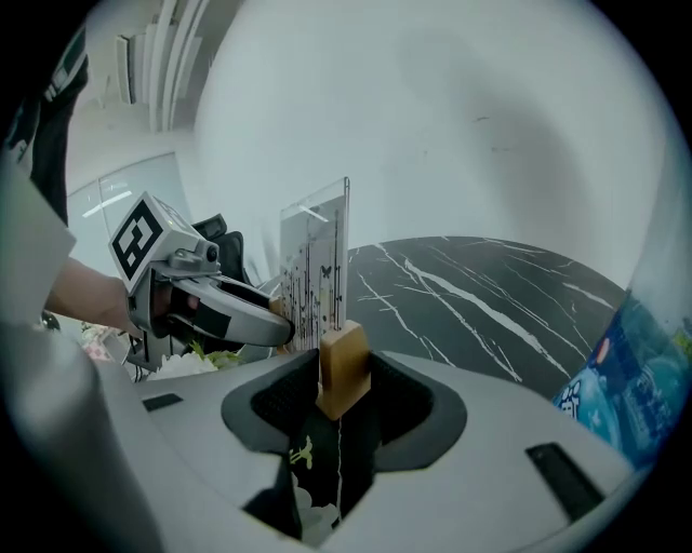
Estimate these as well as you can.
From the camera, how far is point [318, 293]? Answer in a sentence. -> The estimated depth of point [318, 293] from the camera is 0.097 metres.
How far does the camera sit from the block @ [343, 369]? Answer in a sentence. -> The depth of the block @ [343, 369] is 0.098 metres.
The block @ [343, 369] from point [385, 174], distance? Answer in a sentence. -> A string stretched from the block @ [343, 369] to point [385, 174] would measure 0.497 metres.
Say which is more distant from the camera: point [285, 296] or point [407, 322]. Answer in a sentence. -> Of the two, point [285, 296] and point [407, 322], the farther is point [407, 322].
